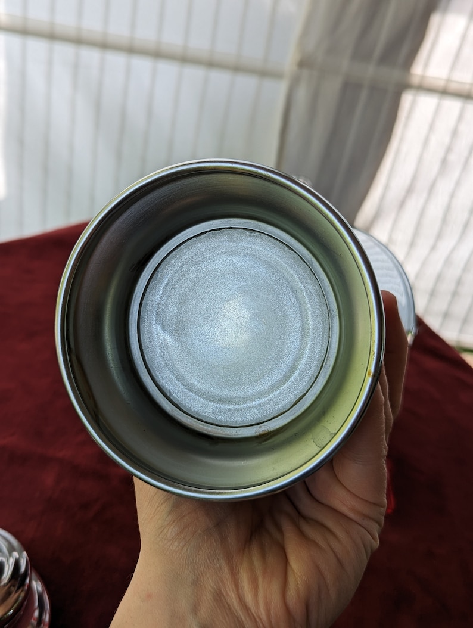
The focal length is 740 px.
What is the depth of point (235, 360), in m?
0.253
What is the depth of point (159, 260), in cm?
26.5
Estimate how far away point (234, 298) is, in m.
0.253
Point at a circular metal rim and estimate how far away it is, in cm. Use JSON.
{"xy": [69, 375], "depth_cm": 21.5}
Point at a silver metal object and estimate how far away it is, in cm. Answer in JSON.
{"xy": [219, 328], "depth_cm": 25.2}
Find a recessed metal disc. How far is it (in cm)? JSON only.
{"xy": [233, 326], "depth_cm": 25.1}
